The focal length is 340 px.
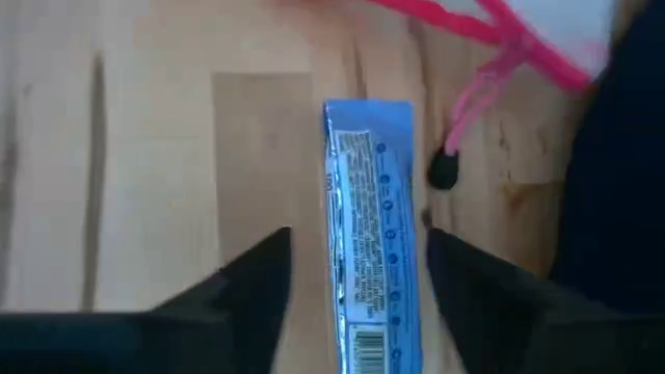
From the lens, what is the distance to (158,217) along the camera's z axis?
0.440 feet

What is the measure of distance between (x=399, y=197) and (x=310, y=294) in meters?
0.054

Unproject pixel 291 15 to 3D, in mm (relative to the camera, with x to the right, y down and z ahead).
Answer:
(-17, -76, 148)

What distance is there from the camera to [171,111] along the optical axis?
0.454 ft

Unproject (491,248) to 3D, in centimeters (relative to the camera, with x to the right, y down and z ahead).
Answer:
(7.3, 2.7, 15.2)

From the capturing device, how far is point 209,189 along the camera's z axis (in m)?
0.138

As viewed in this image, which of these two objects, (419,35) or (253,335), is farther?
(419,35)

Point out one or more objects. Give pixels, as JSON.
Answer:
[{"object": "packet", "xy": [366, 219]}]

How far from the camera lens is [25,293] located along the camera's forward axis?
0.125 m

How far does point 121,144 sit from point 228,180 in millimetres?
44

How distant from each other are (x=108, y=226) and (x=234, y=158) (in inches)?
2.18

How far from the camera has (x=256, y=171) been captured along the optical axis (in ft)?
0.462

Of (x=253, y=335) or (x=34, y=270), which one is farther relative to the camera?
(x=34, y=270)

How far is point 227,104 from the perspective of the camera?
14.1cm

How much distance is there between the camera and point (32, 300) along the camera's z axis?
0.411ft

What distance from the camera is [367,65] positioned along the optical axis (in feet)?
0.497
